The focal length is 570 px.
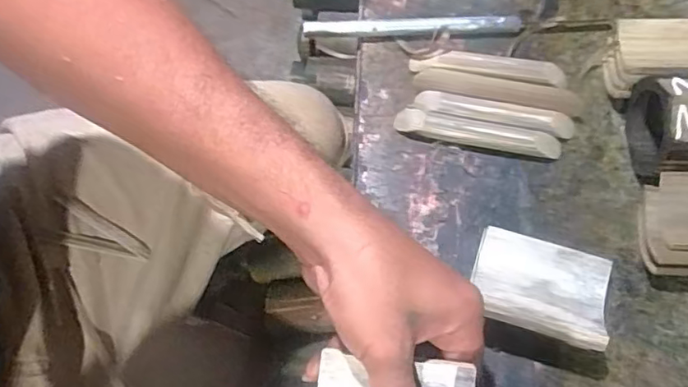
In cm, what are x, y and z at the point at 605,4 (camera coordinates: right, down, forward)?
(21.5, -15.4, 47.0)

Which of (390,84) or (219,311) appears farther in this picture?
(219,311)

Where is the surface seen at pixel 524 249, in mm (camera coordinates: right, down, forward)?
(122, 38, 376)

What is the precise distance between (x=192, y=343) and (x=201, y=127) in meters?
0.701

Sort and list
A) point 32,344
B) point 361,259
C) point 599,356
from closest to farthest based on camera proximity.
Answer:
point 361,259 < point 599,356 < point 32,344

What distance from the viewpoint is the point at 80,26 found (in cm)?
27.6

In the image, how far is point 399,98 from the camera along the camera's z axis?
436 millimetres

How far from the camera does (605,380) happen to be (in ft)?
1.153

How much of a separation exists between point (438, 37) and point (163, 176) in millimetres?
258

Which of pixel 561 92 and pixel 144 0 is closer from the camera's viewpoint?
pixel 144 0

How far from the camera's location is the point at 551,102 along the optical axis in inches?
16.57

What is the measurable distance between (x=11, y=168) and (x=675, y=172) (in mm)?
495

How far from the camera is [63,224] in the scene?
1.515 feet

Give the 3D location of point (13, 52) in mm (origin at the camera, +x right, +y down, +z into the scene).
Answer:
(-158, -67, 293)

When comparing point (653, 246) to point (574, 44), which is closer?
point (653, 246)

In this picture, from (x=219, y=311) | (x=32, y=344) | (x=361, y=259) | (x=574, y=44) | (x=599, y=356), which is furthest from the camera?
(x=219, y=311)

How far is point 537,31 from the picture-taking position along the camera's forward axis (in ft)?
1.504

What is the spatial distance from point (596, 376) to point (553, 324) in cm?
5.3

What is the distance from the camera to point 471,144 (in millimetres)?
418

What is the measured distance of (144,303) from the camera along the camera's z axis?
18.93 inches

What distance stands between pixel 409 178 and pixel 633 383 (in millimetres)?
202

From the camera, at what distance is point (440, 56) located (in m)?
0.440
